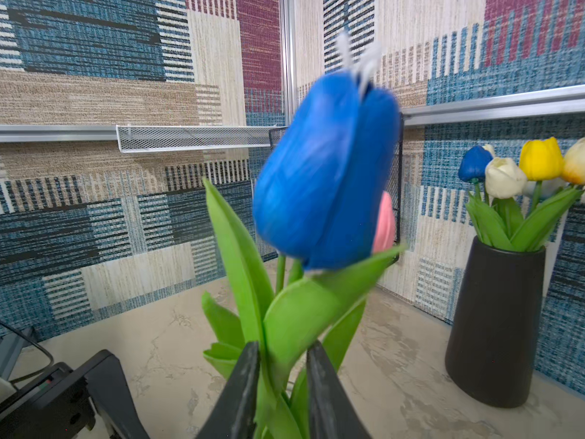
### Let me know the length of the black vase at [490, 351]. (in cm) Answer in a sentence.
End to end, the black vase at [490, 351] spans about 20.8 cm.

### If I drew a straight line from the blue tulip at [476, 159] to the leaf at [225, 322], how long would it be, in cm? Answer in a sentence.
The leaf at [225, 322] lies at a distance from the blue tulip at [476, 159] of about 34.0 cm.

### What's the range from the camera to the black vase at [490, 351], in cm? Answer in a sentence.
The camera sees the black vase at [490, 351] at a depth of 32.6 cm.

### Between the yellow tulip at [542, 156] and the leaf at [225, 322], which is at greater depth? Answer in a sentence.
Ranking the yellow tulip at [542, 156] and the leaf at [225, 322] by depth, the farther comes out as the yellow tulip.

